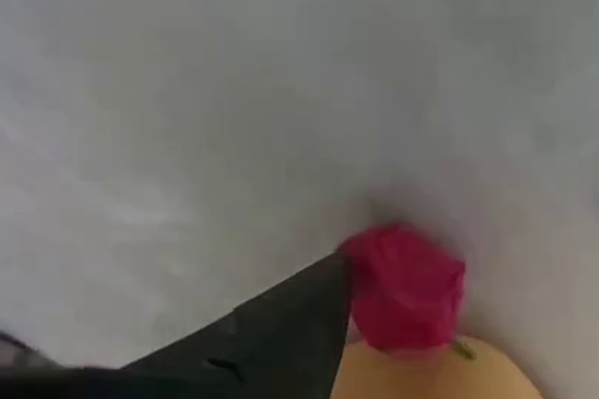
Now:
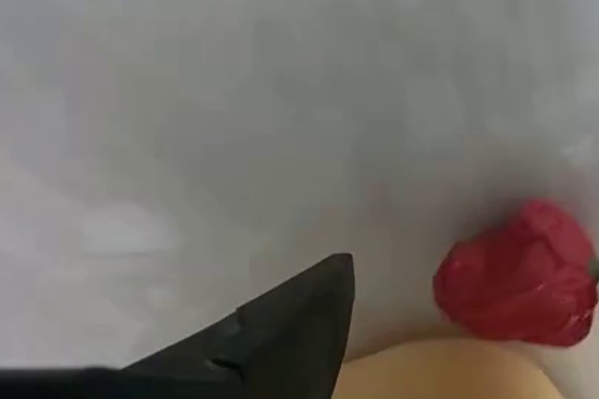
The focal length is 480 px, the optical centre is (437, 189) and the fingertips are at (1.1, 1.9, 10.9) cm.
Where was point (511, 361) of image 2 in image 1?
[494, 359]
